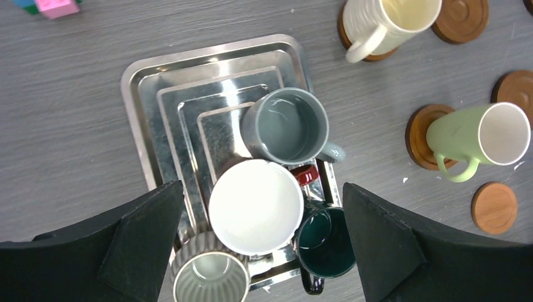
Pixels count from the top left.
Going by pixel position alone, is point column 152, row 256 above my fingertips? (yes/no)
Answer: No
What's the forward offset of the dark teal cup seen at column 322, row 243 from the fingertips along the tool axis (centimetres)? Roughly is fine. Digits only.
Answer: 7
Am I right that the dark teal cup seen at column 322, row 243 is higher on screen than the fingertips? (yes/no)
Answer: No
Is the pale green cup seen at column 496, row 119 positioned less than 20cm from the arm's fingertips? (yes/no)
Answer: No
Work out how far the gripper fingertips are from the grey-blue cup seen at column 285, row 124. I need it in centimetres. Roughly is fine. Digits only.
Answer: 26
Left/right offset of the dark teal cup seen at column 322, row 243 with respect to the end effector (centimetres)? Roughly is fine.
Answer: right 9
